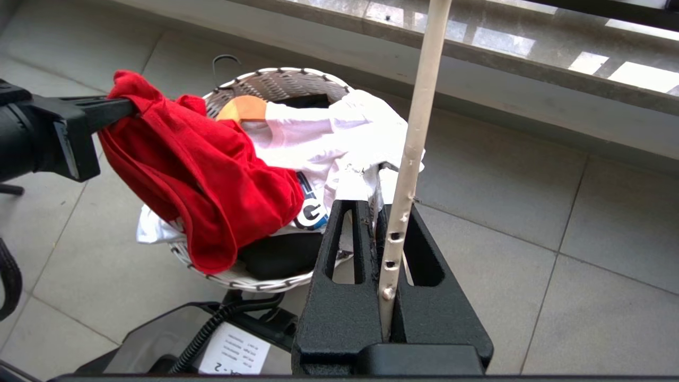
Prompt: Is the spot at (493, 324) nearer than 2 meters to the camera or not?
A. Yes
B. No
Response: A

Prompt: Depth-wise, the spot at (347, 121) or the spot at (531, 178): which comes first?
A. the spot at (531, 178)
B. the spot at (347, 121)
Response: B

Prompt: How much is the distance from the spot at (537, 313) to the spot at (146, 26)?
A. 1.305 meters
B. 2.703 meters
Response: A

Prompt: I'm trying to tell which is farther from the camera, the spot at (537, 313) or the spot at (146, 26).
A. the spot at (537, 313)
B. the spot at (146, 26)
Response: B

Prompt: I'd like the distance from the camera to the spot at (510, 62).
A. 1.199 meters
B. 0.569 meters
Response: B

